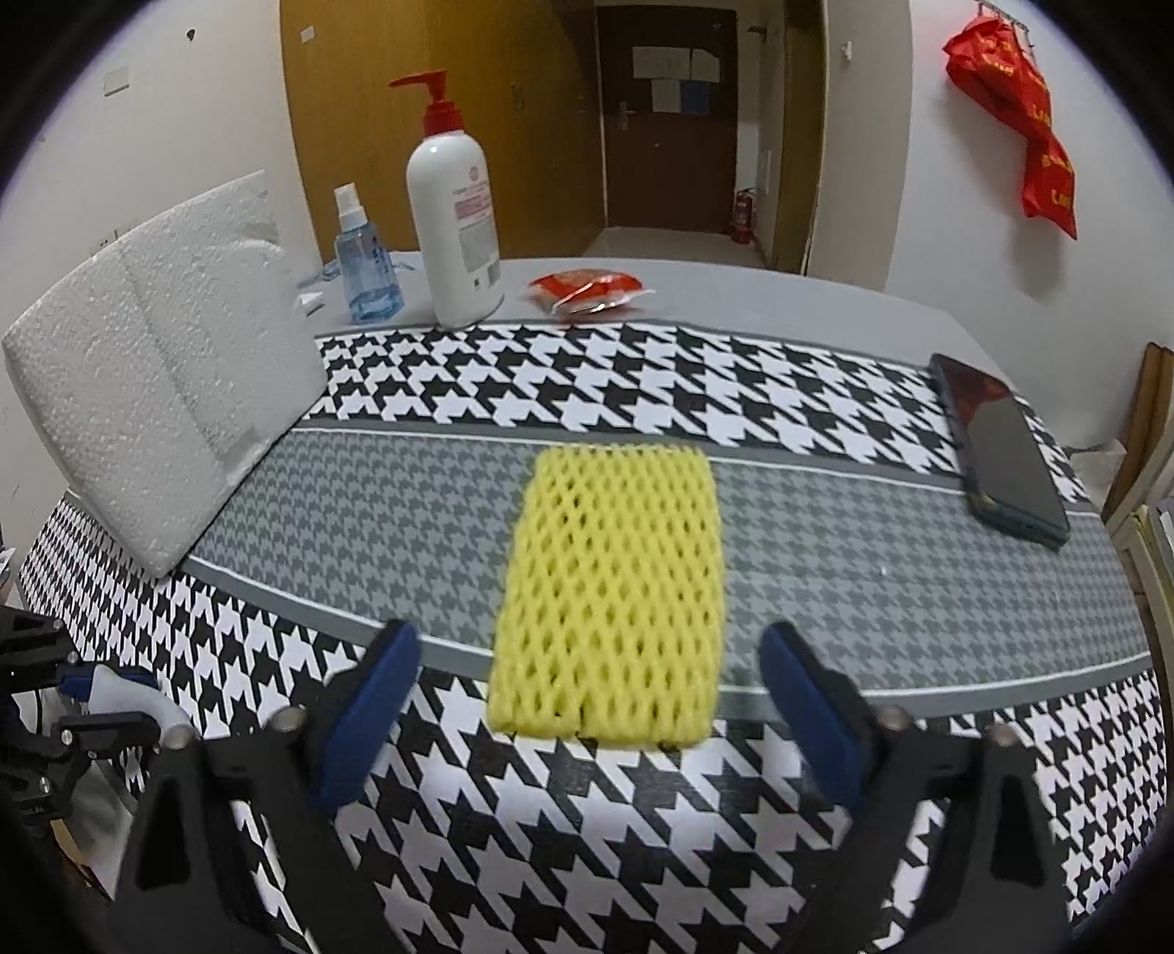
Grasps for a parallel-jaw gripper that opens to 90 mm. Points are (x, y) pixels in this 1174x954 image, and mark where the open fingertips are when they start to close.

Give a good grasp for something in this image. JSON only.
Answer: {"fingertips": [[487, 569], [744, 583]]}

